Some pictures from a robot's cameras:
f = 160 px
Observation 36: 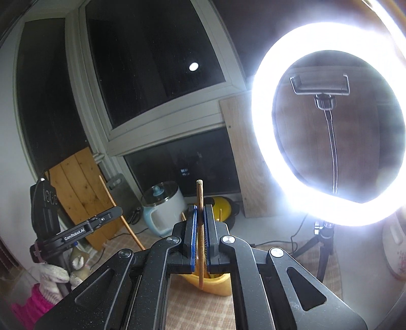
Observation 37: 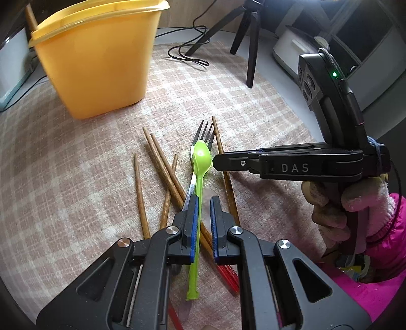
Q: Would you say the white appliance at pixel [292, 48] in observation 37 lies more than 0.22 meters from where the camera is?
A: yes
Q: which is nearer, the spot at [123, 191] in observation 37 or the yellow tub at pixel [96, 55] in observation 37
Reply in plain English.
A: The yellow tub at pixel [96, 55] in observation 37 is closer.
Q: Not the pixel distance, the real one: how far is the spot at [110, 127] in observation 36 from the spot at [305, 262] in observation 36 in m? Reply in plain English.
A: That's roughly 0.935 meters.
